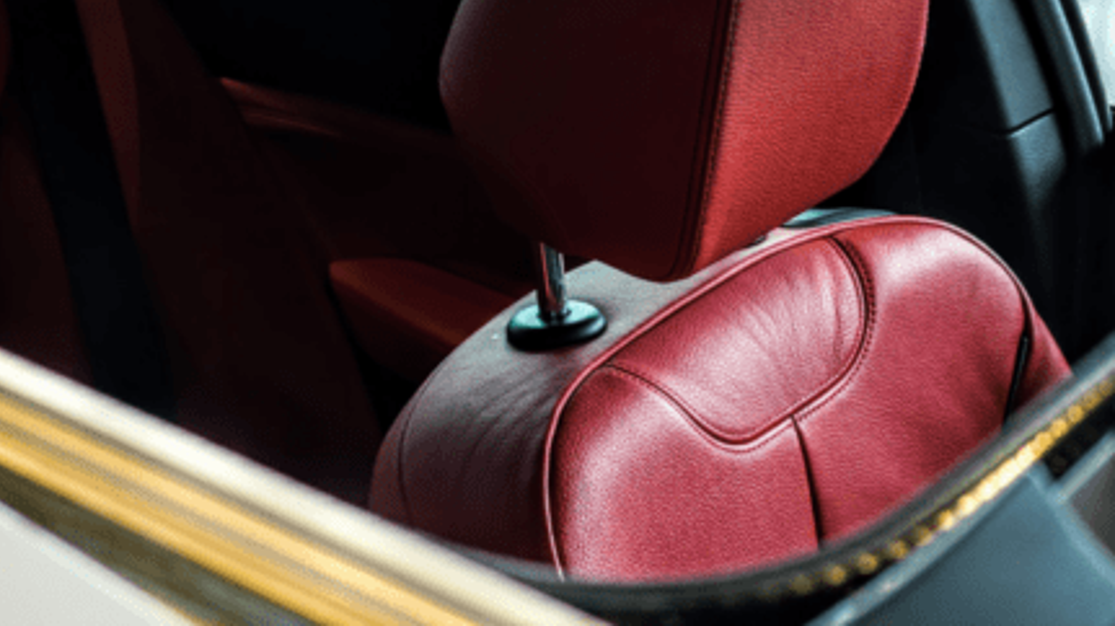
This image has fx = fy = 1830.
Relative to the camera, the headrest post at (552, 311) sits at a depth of 1.13 metres.
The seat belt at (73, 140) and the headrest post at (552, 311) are 0.51 metres apart.
